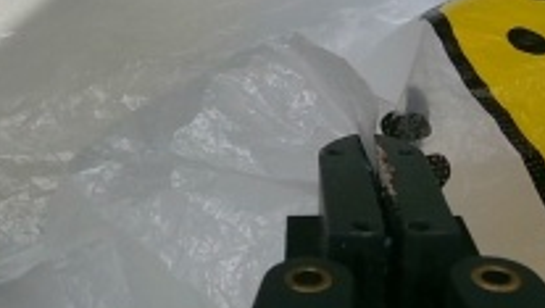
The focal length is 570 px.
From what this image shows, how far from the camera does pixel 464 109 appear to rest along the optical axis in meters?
0.140

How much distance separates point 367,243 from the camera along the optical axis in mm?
75

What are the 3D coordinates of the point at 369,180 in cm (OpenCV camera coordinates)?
(1.5, 0.4, 9.0)

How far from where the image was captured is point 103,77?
23.0 cm

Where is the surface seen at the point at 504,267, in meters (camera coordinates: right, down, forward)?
(0.028, 0.014, 0.067)

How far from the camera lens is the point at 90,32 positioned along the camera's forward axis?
0.716ft

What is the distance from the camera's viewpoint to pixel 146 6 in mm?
225

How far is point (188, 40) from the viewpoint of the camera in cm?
23.9

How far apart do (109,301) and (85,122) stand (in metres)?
0.070

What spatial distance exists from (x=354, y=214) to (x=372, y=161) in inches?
1.02

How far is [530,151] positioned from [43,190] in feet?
0.559

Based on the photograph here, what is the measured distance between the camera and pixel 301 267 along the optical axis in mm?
70

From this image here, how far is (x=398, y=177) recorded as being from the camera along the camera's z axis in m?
0.087

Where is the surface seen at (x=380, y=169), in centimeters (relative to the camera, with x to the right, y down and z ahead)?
(1.8, 0.3, 9.4)

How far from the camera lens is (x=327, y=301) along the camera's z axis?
0.209 feet
